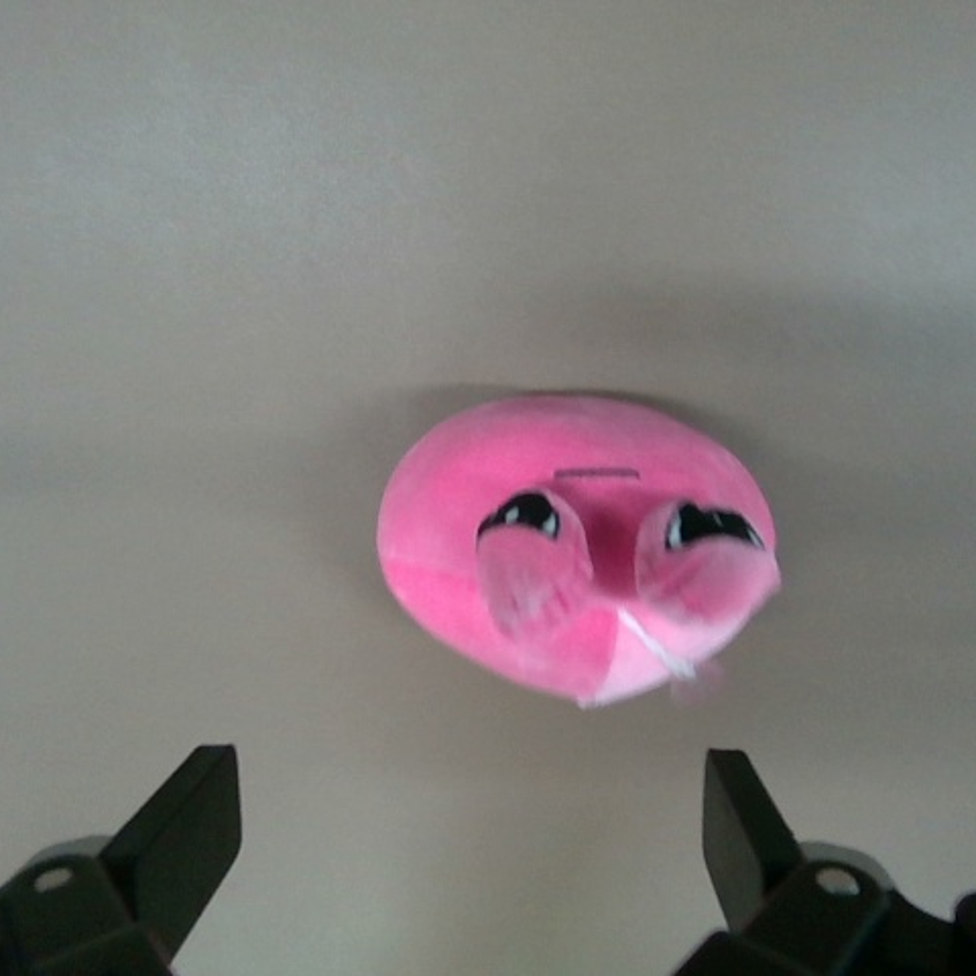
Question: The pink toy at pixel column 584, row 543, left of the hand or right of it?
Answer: Right

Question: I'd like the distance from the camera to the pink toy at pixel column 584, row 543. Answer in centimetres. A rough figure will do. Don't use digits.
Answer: Twenty-nine centimetres

